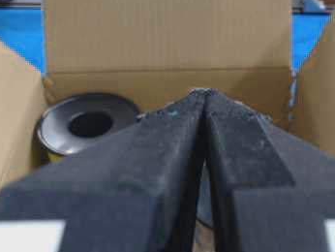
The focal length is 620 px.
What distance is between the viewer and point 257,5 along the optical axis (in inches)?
18.16

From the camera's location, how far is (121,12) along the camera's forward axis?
0.464 meters

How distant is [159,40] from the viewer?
47.0 cm

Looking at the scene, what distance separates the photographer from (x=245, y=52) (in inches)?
18.59

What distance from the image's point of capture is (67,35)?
47.0cm

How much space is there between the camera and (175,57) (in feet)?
1.556

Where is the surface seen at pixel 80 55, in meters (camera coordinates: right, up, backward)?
(-0.067, 0.054, -0.475)

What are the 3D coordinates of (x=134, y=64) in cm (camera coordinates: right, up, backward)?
(-2.6, 4.7, -47.6)

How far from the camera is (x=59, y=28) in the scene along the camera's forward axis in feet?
1.535

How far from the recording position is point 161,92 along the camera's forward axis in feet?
1.598

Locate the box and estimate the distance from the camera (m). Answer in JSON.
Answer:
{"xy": [163, 1], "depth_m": 0.461}
